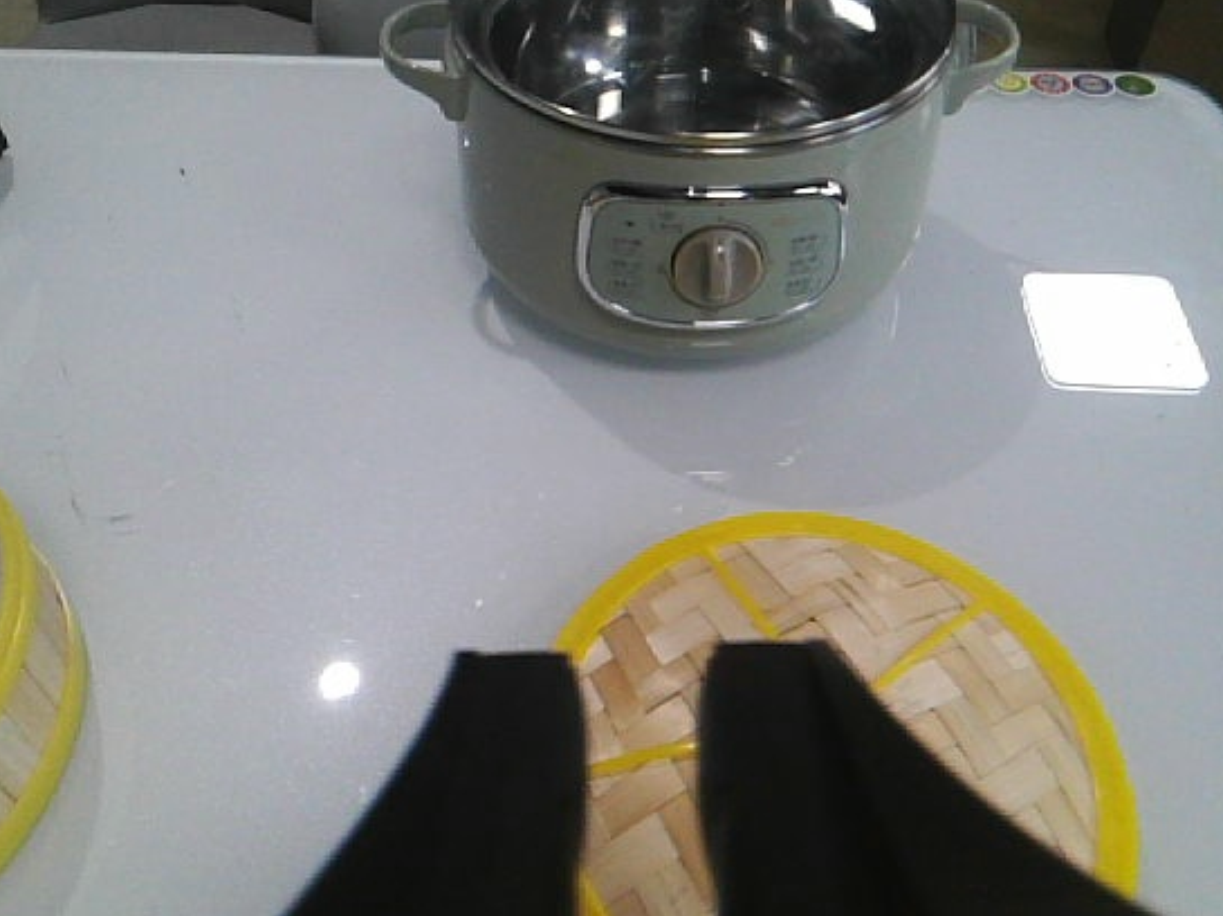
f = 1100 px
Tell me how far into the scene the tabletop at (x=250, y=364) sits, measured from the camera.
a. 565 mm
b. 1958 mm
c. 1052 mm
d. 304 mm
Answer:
a
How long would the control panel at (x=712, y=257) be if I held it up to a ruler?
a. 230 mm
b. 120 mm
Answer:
b
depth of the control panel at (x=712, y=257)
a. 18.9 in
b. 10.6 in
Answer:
a
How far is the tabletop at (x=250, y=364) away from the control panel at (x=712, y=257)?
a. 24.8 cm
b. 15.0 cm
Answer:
a
